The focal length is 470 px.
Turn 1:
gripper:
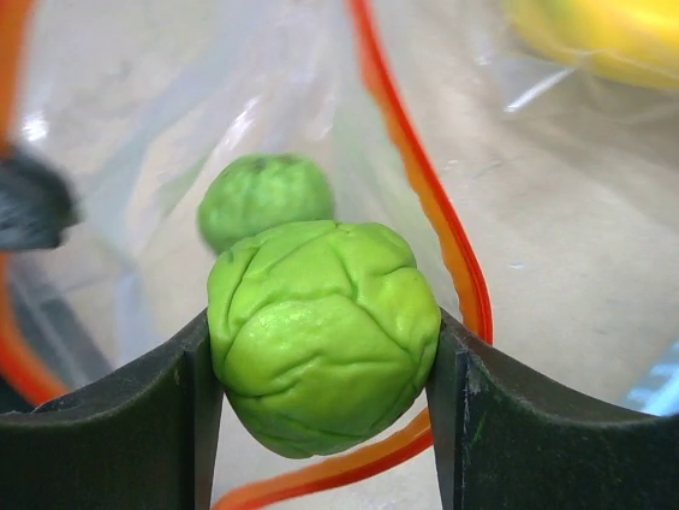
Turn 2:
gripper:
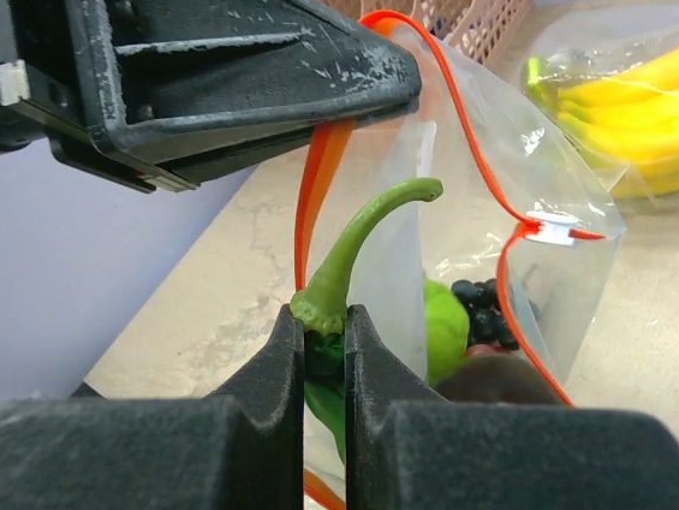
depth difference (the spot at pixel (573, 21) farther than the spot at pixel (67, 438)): 22.0in
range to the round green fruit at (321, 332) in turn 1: 4.3in
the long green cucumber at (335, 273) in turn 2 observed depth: 5.1in
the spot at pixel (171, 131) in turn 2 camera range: 4.7in
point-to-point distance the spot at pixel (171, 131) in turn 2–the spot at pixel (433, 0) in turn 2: 23.6in
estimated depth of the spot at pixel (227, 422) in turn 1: 11.9in
